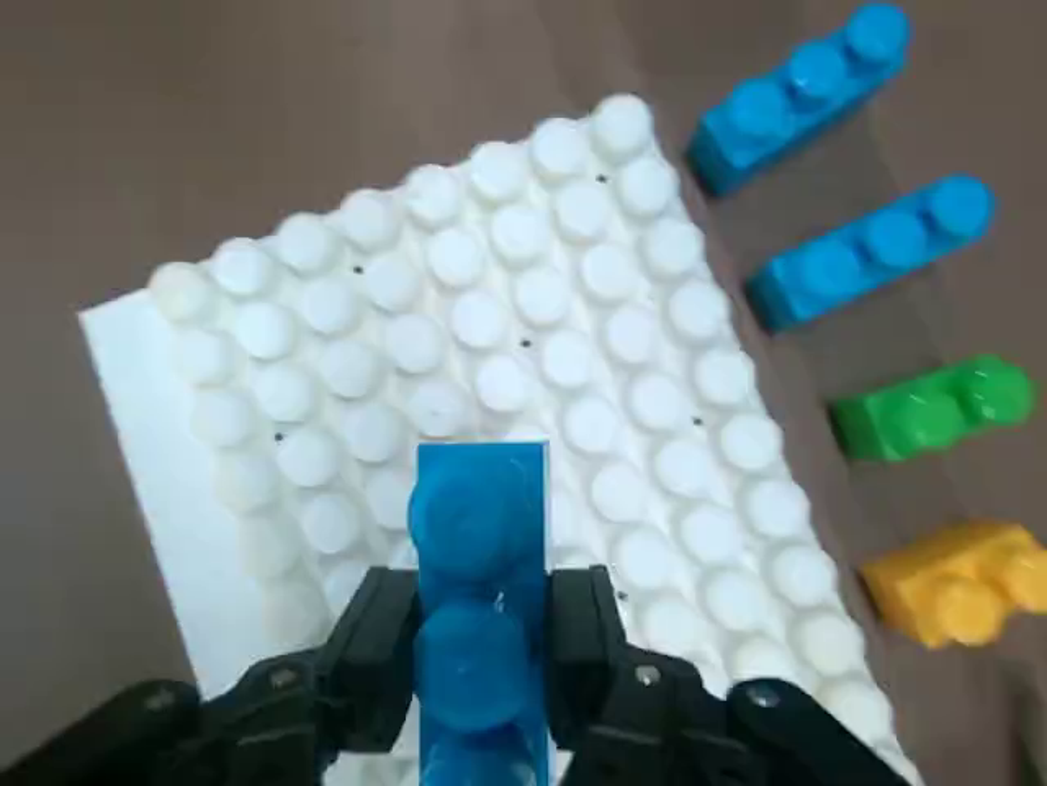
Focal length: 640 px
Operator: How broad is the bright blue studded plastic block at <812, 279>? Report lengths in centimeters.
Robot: About 3.0 centimeters.
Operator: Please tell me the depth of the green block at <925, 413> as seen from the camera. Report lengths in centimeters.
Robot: About 26.7 centimeters.
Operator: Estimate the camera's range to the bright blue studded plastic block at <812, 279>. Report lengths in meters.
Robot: About 0.272 meters.
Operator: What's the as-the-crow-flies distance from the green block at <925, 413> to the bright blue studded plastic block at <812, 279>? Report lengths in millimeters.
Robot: About 74 millimeters.
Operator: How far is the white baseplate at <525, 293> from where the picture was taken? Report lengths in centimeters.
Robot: About 28.8 centimeters.
